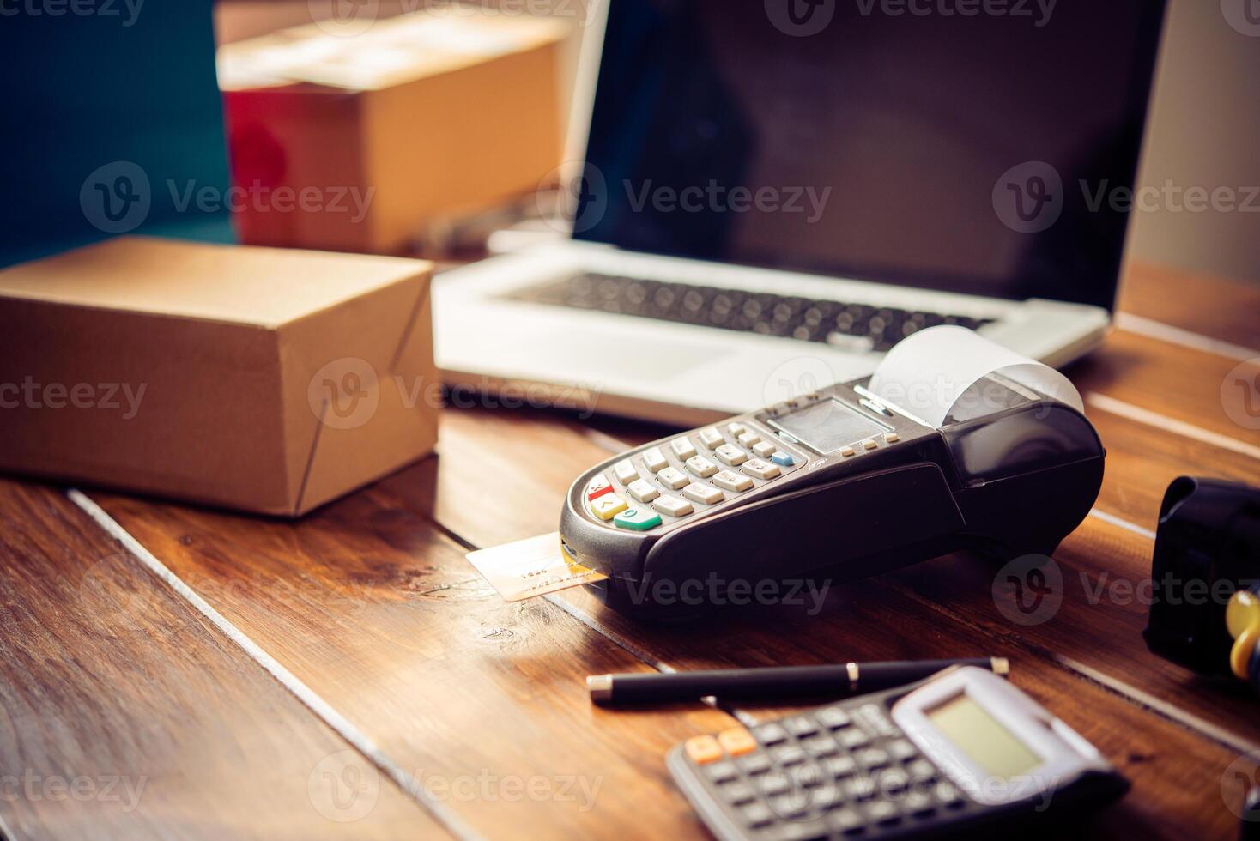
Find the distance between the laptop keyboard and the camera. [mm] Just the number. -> 816
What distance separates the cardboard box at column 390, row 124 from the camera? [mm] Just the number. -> 956
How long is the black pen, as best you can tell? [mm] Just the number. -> 137
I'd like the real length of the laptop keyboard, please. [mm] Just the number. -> 232
